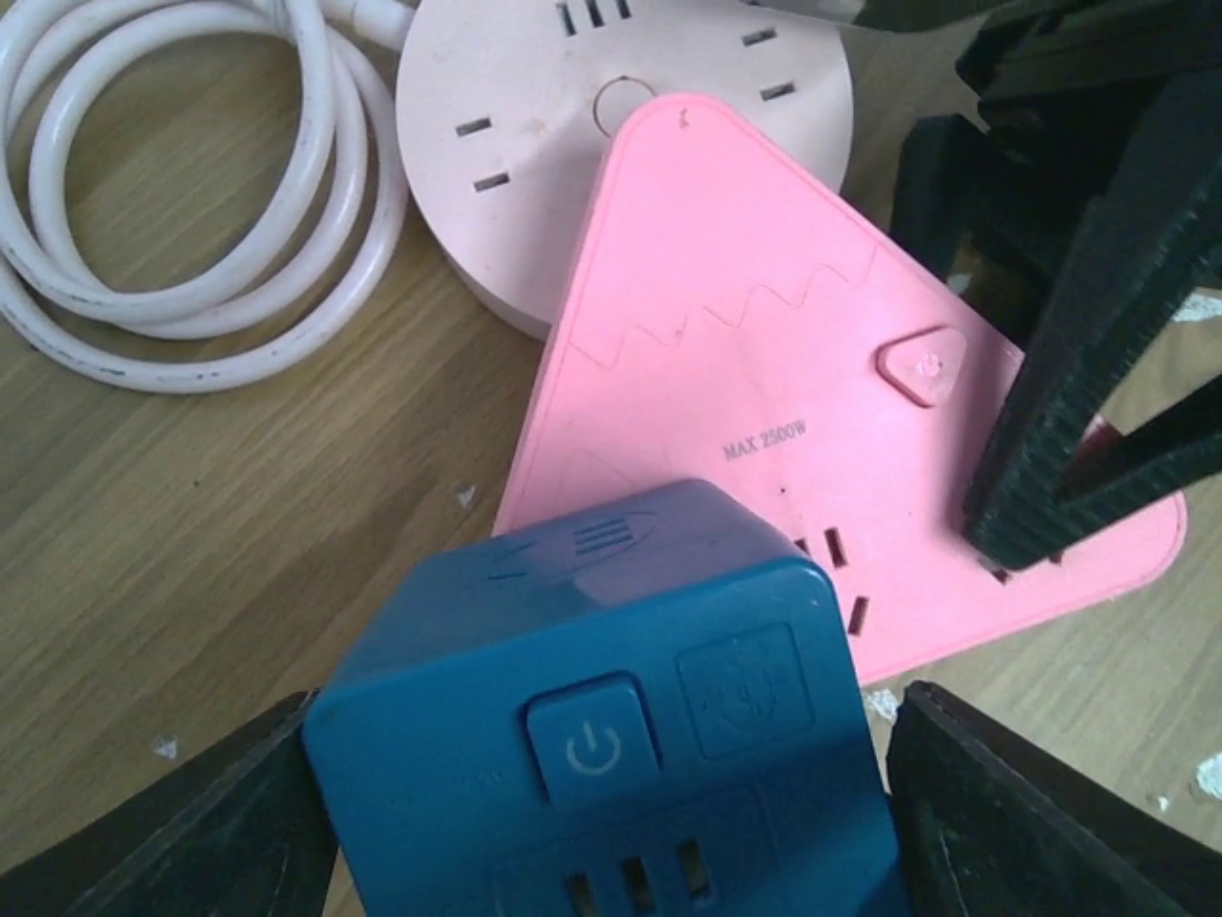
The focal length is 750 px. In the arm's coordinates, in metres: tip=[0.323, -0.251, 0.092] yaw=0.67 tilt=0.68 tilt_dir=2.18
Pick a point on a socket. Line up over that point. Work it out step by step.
Socket: pixel (764, 363)
Going straight down, the gripper lands at: (614, 735)
Error right in the picture ≈ 0.029 m
Error up in the picture ≈ 0.060 m
Picture right, in the arm's axes = (cos(yaw), sin(yaw)) = (cos(0.67), sin(0.67)) = (0.784, 0.621)
Picture up, in the arm's axes = (-sin(yaw), cos(yaw)) = (-0.621, 0.784)
Move = error right * picture right + error up * picture up = 0.029 * (0.784, 0.621) + 0.060 * (-0.621, 0.784) = (-0.015, 0.065) m
Target = tip + move = (0.323, -0.251) + (-0.015, 0.065) = (0.308, -0.186) m
Length of the move = sqrt((-0.015)^2 + 0.065^2) = 0.067 m
Lined up before moving (within 0.02 m)? 0.067 >= 0.02, so no
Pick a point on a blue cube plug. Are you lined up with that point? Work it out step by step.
Blue cube plug: pixel (611, 726)
Going straight down, the gripper lands at: (614, 735)
Error right in the picture ≈ -0.001 m
Error up in the picture ≈ 0.003 m
Picture right, in the arm's axes = (cos(yaw), sin(yaw)) = (cos(0.67), sin(0.67)) = (0.784, 0.621)
Picture up, in the arm's axes = (-sin(yaw), cos(yaw)) = (-0.621, 0.784)
Move = error right * picture right + error up * picture up = -0.001 * (0.784, 0.621) + 0.003 * (-0.621, 0.784) = (-0.003, 0.002) m
Target = tip + move = (0.323, -0.251) + (-0.003, 0.002) = (0.320, -0.249) m
Length of the move = sqrt((-0.003)^2 + 0.002^2) = 0.004 m
Lined up (within 0.02 m)? 0.004 < 0.02, so yes
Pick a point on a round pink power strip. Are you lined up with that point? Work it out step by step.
Round pink power strip: pixel (554, 96)
Going straight down, the gripper lands at: (614, 735)
Error right in the picture ≈ -0.009 m
Error up in the picture ≈ 0.127 m
Picture right, in the arm's axes = (cos(yaw), sin(yaw)) = (cos(0.67), sin(0.67)) = (0.784, 0.621)
Picture up, in the arm's axes = (-sin(yaw), cos(yaw)) = (-0.621, 0.784)
Move = error right * picture right + error up * picture up = -0.009 * (0.784, 0.621) + 0.127 * (-0.621, 0.784) = (-0.086, 0.094) m
Target = tip + move = (0.323, -0.251) + (-0.086, 0.094) = (0.237, -0.157) m
Length of the move = sqrt((-0.086)^2 + 0.094^2) = 0.127 m
Lined up (within 0.02 m)? 0.127 >= 0.02, so no
